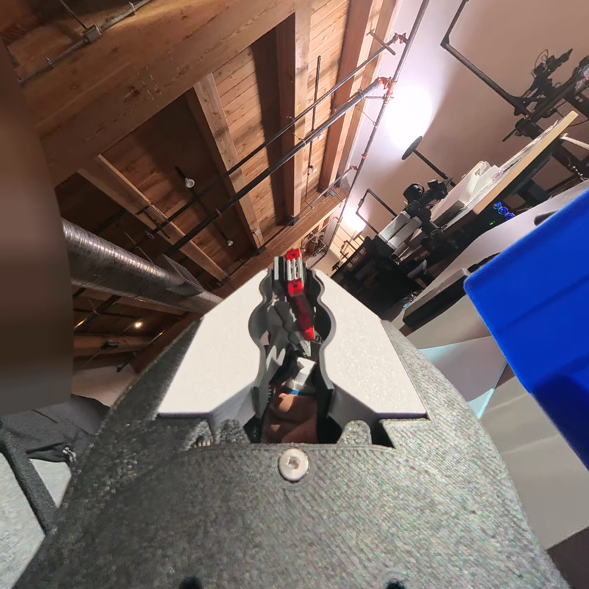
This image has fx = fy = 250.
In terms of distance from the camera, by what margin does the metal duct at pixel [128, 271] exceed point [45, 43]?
0.88 m farther.
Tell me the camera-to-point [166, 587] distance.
0.04 m.
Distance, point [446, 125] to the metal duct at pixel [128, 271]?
They're about 4.63 m apart.
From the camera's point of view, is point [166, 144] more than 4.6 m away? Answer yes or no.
no
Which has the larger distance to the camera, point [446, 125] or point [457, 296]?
The more distant is point [446, 125].
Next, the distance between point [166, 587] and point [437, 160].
Roughly 5.21 m in a straight line.
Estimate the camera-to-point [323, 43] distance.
Maybe 3.20 m.
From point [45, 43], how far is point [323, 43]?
My estimate is 3.05 m.
